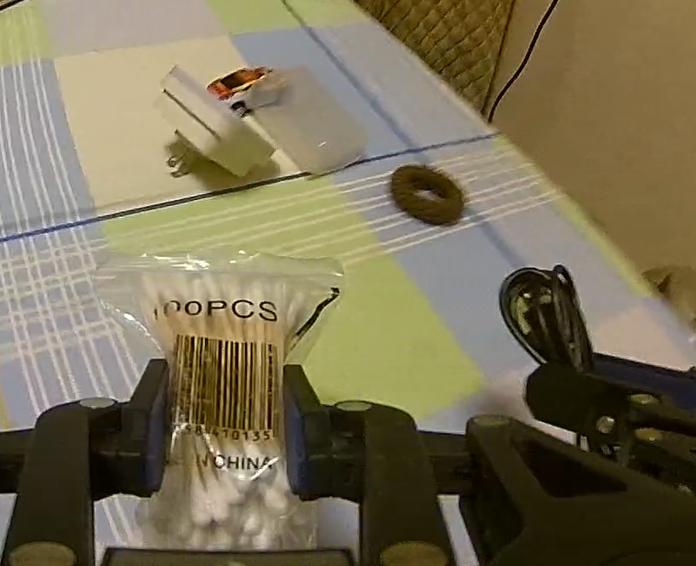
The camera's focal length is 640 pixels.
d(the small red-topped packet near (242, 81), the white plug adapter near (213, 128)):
0.102 meters
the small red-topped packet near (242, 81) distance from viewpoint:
0.417 meters
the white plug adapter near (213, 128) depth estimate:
0.331 meters
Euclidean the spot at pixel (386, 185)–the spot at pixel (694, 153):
0.631 meters
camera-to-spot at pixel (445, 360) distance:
0.332 meters
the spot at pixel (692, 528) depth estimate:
0.066 meters
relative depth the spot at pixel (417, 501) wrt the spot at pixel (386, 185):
-0.337 meters
